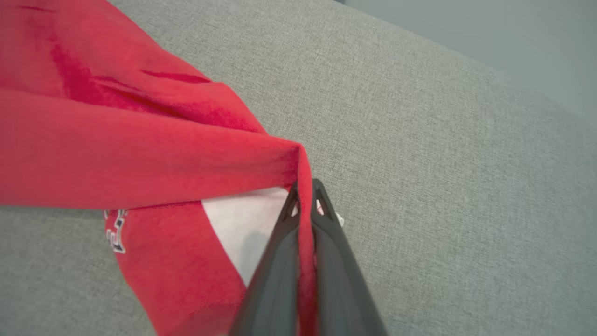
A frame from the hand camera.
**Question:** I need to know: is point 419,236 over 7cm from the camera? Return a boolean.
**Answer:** true

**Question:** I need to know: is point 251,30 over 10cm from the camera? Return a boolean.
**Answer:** true

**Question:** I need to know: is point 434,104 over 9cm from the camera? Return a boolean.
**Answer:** true

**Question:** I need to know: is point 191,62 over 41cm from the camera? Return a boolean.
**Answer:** false

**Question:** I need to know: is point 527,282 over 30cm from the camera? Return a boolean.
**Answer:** false

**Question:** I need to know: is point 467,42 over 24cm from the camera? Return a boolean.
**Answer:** true

